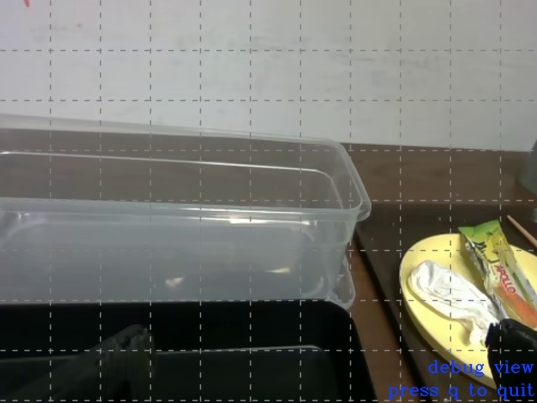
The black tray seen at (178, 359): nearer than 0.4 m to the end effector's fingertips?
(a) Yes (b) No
a

